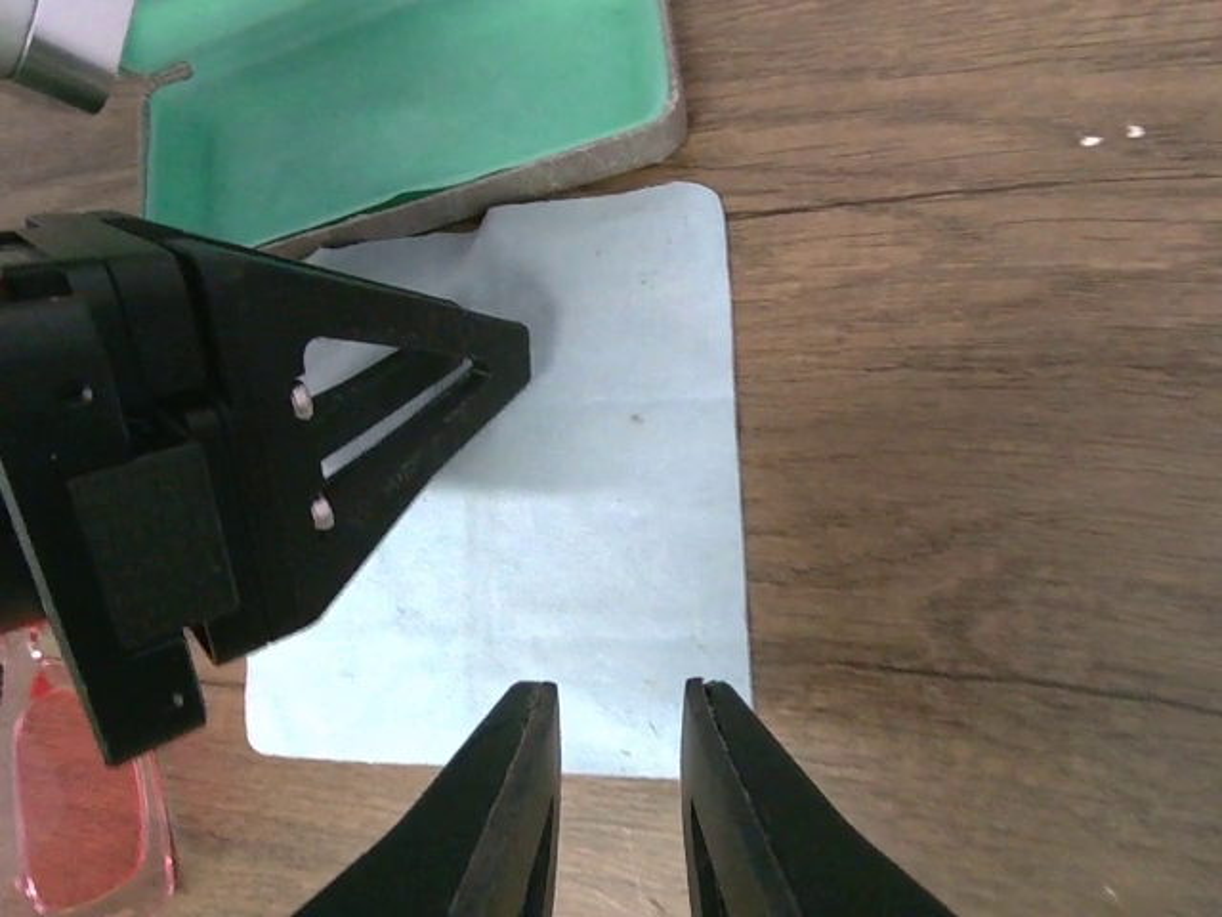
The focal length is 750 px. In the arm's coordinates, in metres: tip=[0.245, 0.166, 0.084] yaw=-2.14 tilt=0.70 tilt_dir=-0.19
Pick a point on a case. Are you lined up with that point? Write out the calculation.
Case: at (312, 123)
Spot straight below the gripper: (720, 680)
Gap right in the picture ≈ -0.117 m
Gap up in the picture ≈ 0.159 m
Picture right, in the arm's axes = (cos(yaw), sin(yaw)) = (cos(-2.14), sin(-2.14)) = (-0.539, -0.842)
Picture up, in the arm's axes = (-sin(yaw), cos(yaw)) = (0.842, -0.539)
Move = gap right * picture right + gap up * picture up = -0.117 * (-0.539, -0.842) + 0.159 * (0.842, -0.539) = (0.197, 0.013) m
Target = tip + move = (0.245, 0.166) + (0.197, 0.013) = (0.442, 0.179) m
Length of the move = sqrt(0.197^2 + 0.013^2) = 0.197 m
Lined up (within 0.02 m)? 0.197 >= 0.02, so no
